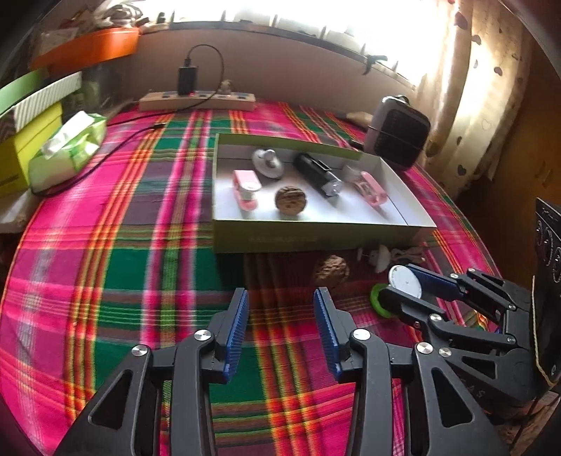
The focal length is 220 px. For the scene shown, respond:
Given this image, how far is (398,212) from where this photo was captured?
266 millimetres

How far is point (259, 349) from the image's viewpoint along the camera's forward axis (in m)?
0.125

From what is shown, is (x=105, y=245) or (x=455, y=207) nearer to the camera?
(x=105, y=245)

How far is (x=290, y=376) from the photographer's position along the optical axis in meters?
0.117

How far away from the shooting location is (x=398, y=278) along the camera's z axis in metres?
0.145

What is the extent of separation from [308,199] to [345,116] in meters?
0.454

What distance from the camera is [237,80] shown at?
1.514 feet

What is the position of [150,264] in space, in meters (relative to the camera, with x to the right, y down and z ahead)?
(-0.099, 0.020, 0.143)

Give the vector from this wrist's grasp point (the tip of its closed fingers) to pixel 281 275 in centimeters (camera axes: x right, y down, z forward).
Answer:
(0.1, -0.6, 3.5)

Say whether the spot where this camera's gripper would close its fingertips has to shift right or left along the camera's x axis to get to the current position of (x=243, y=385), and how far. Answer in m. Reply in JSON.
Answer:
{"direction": "left", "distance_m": 0.022}

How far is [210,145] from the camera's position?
0.874 ft

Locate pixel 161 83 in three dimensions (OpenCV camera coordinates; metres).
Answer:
(-0.320, -0.417, 0.404)

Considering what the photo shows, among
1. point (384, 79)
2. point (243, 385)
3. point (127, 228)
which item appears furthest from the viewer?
point (384, 79)

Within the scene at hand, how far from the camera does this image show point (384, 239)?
193 millimetres

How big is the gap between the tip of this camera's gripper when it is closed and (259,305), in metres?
0.024

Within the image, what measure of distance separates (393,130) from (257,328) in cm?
38.2

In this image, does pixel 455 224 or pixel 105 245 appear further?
pixel 455 224

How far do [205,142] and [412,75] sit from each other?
784 mm

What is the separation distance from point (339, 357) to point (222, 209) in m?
0.160

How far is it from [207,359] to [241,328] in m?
0.026

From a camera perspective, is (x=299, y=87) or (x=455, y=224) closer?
(x=455, y=224)

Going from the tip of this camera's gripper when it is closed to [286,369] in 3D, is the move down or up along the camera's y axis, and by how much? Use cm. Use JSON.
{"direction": "down", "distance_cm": 4.8}

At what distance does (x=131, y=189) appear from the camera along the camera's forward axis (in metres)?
0.186

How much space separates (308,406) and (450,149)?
3.394 feet

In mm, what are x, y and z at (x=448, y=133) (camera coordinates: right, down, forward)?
(482, -302, 422)

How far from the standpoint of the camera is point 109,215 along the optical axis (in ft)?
0.517

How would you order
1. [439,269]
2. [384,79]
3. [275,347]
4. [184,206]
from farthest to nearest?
[384,79], [439,269], [184,206], [275,347]
